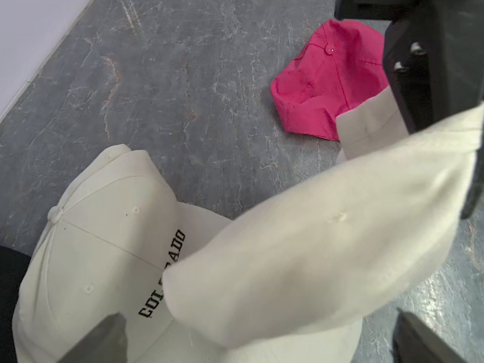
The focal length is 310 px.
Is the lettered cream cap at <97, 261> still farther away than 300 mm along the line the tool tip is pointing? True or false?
False.

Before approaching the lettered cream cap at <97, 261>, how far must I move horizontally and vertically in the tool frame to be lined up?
The gripper should go 13.0 cm to the left and 9.9 cm down.

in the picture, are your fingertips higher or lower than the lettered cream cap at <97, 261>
In the picture, the fingertips appear lower than the lettered cream cap at <97, 261>.

